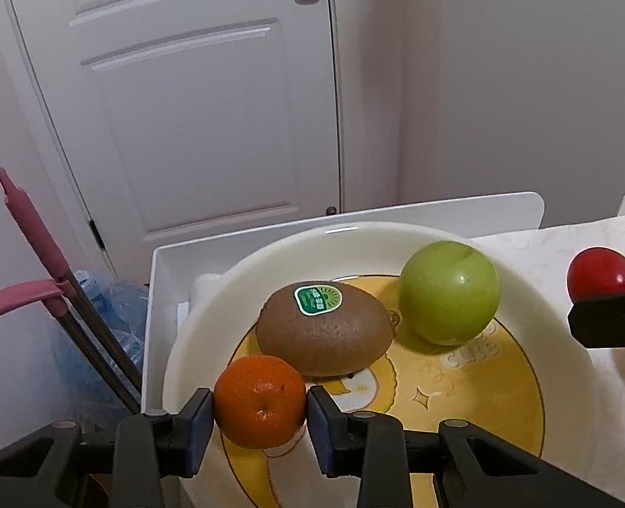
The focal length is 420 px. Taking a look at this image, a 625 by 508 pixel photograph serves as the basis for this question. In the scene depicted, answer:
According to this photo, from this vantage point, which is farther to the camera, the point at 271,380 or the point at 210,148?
the point at 210,148

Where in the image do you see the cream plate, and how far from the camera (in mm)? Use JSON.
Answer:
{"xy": [564, 363], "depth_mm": 177}

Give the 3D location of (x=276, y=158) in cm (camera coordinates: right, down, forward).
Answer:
(-9.6, -27.1, 116.9)

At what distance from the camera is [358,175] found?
1269mm

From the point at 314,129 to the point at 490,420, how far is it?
1.052 metres

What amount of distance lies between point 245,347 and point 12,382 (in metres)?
0.731

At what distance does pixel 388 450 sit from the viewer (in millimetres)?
82

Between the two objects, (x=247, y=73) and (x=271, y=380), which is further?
(x=247, y=73)

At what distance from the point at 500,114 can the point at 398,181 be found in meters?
0.606

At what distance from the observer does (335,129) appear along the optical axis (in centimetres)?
115.1

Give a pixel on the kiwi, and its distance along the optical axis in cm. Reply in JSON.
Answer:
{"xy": [323, 328], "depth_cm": 18.1}

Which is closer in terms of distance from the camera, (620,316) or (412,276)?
(620,316)

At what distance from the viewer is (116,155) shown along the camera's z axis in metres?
1.033

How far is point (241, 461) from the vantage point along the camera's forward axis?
0.163 metres

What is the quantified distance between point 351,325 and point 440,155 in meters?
0.916

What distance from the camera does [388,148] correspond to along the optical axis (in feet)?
4.031

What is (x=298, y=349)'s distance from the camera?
0.589 feet

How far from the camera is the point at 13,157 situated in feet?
2.625

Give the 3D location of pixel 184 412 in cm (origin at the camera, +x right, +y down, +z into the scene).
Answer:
(-3.7, 4.6, 11.3)

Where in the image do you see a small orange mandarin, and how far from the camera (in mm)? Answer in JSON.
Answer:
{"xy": [261, 400], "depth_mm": 133}
